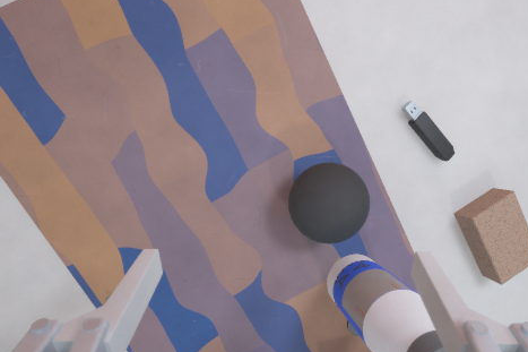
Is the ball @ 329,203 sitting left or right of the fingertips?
Relative to my fingers, the ball @ 329,203 is on my right.
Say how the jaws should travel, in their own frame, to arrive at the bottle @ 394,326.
In the end effector's own frame, reaching the bottle @ 394,326 takes a move of 5.5 cm to the right, 5.4 cm down and 1.5 cm forward.
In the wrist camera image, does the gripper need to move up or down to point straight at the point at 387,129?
To aim directly at the point at 387,129, the end effector must shift, in its own camera frame, up.
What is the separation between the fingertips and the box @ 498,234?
The distance from the fingertips to the box @ 498,234 is 20.2 cm.
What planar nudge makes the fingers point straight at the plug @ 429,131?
Getting the TCP in line with the plug @ 429,131 takes 10.3 cm to the right and 1.1 cm up.
